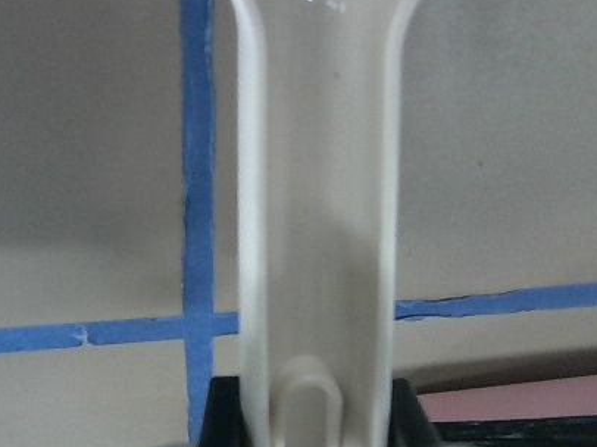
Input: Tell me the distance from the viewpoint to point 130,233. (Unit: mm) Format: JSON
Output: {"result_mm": 217}
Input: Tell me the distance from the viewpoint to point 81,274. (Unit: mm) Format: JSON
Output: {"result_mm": 217}
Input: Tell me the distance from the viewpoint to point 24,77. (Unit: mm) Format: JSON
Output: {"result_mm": 192}
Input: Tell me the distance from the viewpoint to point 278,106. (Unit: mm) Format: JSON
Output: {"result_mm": 142}
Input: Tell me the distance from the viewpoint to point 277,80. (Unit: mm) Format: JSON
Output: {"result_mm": 142}
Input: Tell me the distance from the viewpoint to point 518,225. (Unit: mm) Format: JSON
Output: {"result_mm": 252}
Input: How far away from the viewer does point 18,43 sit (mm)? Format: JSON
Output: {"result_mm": 189}
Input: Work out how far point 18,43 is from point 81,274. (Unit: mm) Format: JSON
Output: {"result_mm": 72}
